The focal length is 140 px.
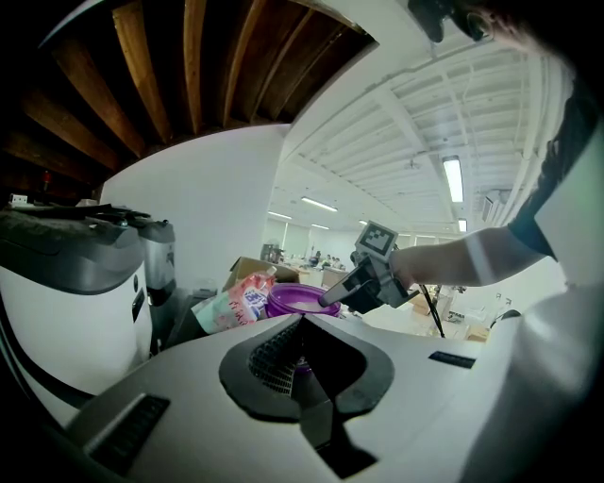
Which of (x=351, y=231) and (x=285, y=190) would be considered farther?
(x=351, y=231)

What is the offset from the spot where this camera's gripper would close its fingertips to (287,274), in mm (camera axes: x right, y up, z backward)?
(-124, -215, -1117)

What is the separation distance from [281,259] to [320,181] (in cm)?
355.4

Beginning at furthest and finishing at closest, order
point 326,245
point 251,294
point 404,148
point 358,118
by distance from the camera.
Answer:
point 326,245 → point 404,148 → point 358,118 → point 251,294

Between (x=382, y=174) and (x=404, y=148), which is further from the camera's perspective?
(x=382, y=174)

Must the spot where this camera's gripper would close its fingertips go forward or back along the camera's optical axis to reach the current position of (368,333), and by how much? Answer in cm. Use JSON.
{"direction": "back", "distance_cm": 4.4}

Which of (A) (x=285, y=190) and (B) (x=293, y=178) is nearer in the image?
(B) (x=293, y=178)

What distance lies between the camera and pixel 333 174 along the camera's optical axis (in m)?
2.643

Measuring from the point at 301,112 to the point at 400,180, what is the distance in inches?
84.29

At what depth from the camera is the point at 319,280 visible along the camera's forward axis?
5.131 m

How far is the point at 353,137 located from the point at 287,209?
138.16 inches

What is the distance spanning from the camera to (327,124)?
4.009ft

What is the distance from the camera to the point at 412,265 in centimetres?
21.5

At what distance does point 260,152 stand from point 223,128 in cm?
45.5

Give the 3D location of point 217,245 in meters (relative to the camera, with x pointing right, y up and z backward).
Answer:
(-0.814, -0.022, -1.286)

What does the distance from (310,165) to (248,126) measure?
1.338 m

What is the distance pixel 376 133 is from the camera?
1378 mm

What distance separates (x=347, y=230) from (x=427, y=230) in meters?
2.990

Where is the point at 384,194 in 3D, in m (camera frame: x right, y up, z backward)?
(1.998, 1.163, -3.023)

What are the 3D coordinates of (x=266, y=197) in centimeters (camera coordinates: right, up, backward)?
(-37.6, 50.8, -151.4)

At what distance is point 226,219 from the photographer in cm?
129.8

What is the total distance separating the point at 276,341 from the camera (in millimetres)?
71

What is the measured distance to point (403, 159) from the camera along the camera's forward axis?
1681 mm

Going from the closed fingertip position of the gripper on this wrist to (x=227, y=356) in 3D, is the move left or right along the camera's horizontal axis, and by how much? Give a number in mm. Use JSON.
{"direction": "left", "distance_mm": 39}

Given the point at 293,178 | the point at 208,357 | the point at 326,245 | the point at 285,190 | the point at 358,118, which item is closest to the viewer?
the point at 208,357

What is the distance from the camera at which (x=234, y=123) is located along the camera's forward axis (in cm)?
109.2

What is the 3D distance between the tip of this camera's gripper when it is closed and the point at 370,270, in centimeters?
17.6
